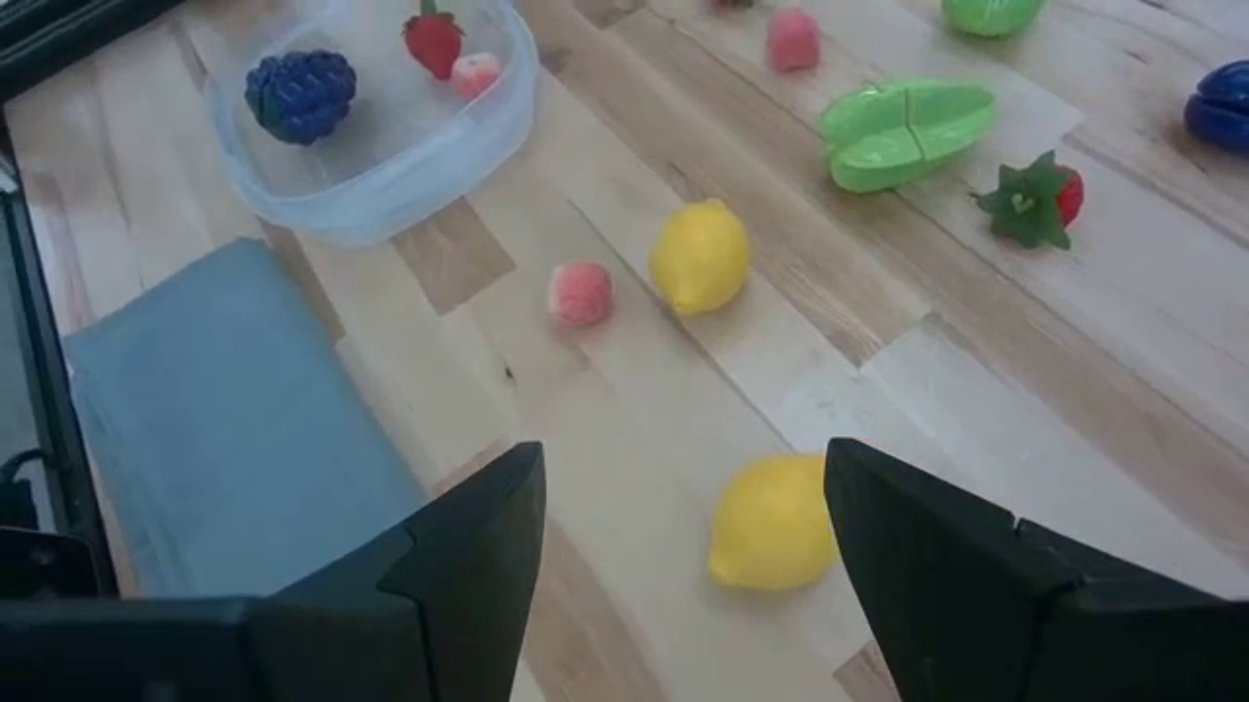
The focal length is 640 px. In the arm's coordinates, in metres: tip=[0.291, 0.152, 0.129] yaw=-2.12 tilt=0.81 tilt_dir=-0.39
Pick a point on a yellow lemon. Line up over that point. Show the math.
Yellow lemon: pixel (775, 517)
Spot straight below the gripper: (718, 555)
Gap right in the picture ≈ 0.019 m
Gap up in the picture ≈ 0.011 m
Picture right, in the arm's axes = (cos(yaw), sin(yaw)) = (cos(-2.12), sin(-2.12)) = (-0.522, -0.853)
Picture up, in the arm's axes = (-sin(yaw), cos(yaw)) = (0.853, -0.522)
Move = gap right × picture right + gap up × picture up = 0.019 × (-0.522, -0.853) + 0.011 × (0.853, -0.522) = (-0.001, -0.022) m
New position = tip + move = (0.291, 0.152) + (-0.001, -0.022) = (0.290, 0.130) m
Length of the move = √((-0.001)² + (-0.022)²) = 0.022 m
Lined up to begin with (within 0.02 m)? 0.022 ≥ 0.02, so no
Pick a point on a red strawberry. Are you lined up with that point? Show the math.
Red strawberry: pixel (434, 39)
Spot straight below the gripper: (718, 555)
Gap right in the picture ≈ -0.147 m
Gap up in the picture ≈ 0.291 m
Picture right, in the arm's axes = (cos(yaw), sin(yaw)) = (cos(-2.12), sin(-2.12)) = (-0.522, -0.853)
Picture up, in the arm's axes = (-sin(yaw), cos(yaw)) = (0.853, -0.522)
Move = gap right × picture right + gap up × picture up = -0.147 × (-0.522, -0.853) + 0.291 × (0.853, -0.522) = (0.325, -0.027) m
New position = tip + move = (0.291, 0.152) + (0.325, -0.027) = (0.616, 0.125) m
Length of the move = √(0.325² + (-0.027)²) = 0.326 m
Lined up (within 0.02 m)? 0.326 ≥ 0.02, so no
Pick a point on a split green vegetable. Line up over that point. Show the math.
Split green vegetable: pixel (904, 133)
Spot straight below the gripper: (718, 555)
Gap right in the picture ≈ 0.091 m
Gap up in the picture ≈ 0.174 m
Picture right, in the arm's axes = (cos(yaw), sin(yaw)) = (cos(-2.12), sin(-2.12)) = (-0.522, -0.853)
Picture up, in the arm's axes = (-sin(yaw), cos(yaw)) = (0.853, -0.522)
Move = gap right × picture right + gap up × picture up = 0.091 × (-0.522, -0.853) + 0.174 × (0.853, -0.522) = (0.101, -0.168) m
New position = tip + move = (0.291, 0.152) + (0.101, -0.168) = (0.392, -0.016) m
Length of the move = √(0.101² + (-0.168)²) = 0.196 m
Lined up to begin with (within 0.02 m)? 0.196 ≥ 0.02, so no
